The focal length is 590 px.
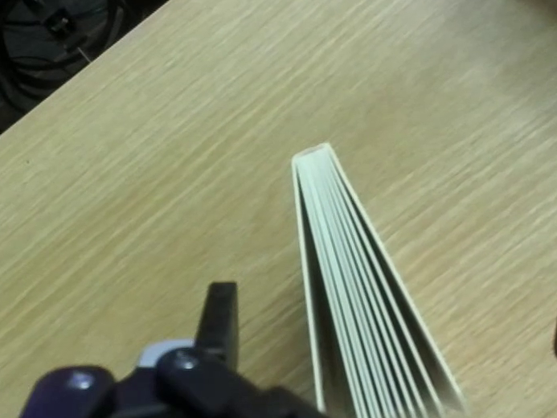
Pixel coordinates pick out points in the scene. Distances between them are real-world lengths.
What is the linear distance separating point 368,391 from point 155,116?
0.677 feet

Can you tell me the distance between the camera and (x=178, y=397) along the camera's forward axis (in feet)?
0.349

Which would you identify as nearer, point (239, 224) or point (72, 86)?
point (239, 224)

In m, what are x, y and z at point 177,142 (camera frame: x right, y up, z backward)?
(-0.053, 0.034, -0.310)

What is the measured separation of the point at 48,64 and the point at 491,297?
1.475 ft

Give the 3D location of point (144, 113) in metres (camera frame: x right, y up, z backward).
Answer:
(-0.071, 0.051, -0.319)

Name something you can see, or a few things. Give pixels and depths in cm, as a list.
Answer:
- pages [361,295]: 16.9 cm

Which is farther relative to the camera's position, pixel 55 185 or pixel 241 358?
pixel 55 185

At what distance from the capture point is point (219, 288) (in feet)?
0.495

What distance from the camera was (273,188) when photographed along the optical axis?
0.964 feet

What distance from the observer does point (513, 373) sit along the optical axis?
0.252 metres

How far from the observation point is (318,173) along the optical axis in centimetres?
18.2

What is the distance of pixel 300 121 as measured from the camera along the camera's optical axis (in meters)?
0.301

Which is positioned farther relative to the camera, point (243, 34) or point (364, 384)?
point (243, 34)

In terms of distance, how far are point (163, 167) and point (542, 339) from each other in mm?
199

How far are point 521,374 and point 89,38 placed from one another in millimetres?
454

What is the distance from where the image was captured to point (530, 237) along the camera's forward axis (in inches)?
10.46

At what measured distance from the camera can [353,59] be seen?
305mm
